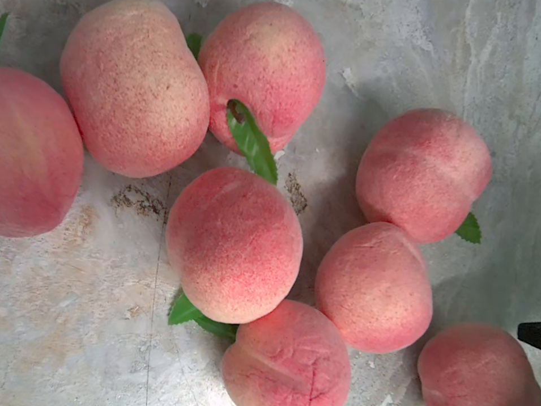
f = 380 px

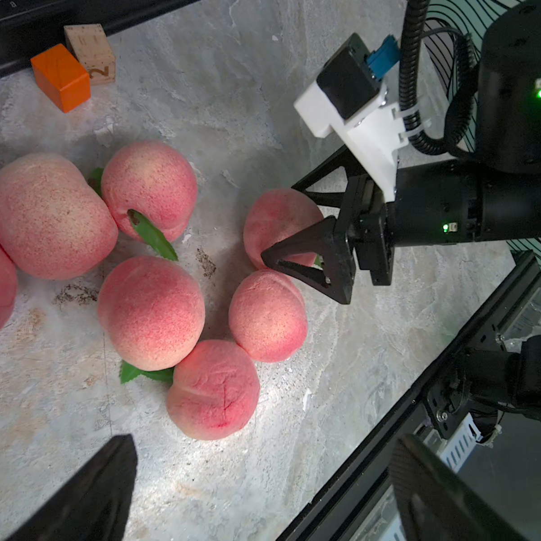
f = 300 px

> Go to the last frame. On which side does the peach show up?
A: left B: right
A
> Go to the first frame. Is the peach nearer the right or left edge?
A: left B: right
A
